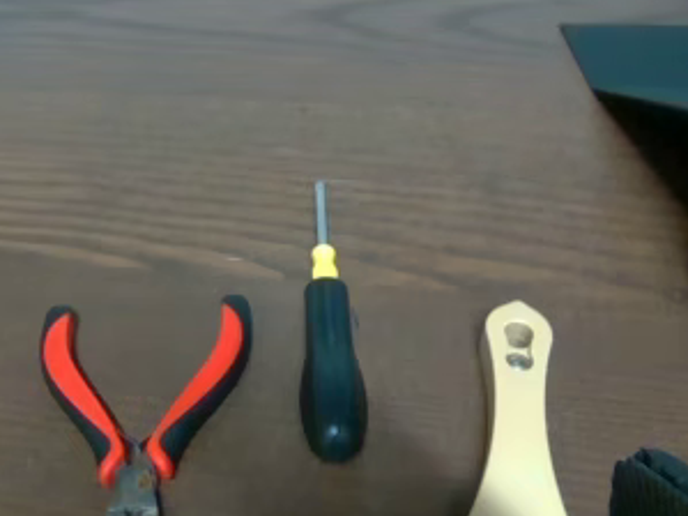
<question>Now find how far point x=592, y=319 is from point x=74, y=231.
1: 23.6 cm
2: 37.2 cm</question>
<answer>1</answer>
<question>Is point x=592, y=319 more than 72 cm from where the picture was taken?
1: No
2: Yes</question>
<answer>1</answer>
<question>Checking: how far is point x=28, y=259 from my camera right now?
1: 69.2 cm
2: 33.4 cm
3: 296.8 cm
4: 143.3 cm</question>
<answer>2</answer>
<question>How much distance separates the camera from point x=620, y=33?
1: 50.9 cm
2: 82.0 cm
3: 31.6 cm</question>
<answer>1</answer>
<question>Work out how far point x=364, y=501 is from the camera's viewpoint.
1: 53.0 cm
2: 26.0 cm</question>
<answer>2</answer>
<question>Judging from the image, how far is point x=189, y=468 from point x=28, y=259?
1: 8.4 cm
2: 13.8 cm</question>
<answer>2</answer>
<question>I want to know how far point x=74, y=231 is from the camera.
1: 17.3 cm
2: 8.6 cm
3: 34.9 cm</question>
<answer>3</answer>
